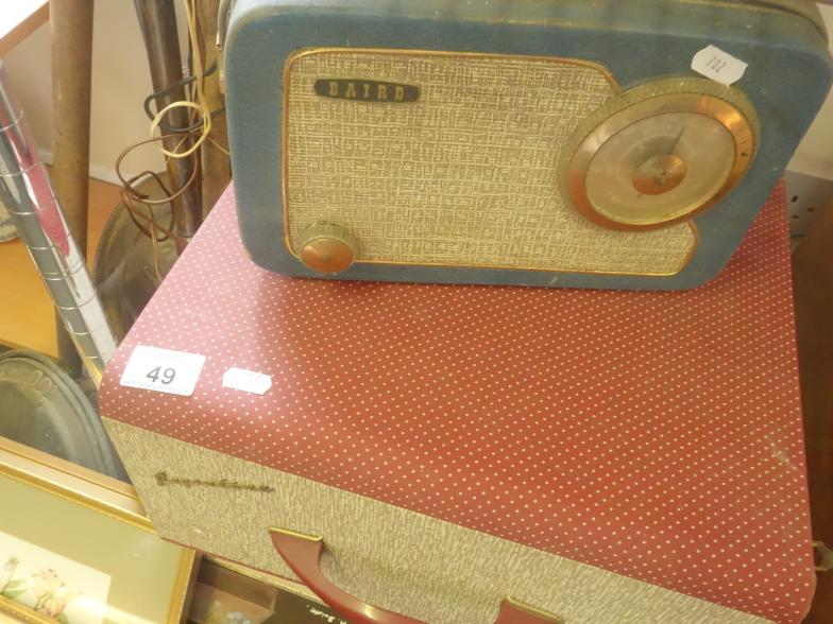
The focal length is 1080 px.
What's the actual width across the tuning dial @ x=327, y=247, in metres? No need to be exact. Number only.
0.03
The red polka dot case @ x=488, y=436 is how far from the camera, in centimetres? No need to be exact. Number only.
53
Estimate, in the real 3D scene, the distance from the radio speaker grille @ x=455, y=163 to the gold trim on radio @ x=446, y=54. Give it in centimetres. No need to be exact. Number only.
6
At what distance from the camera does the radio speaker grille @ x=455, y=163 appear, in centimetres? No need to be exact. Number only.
53
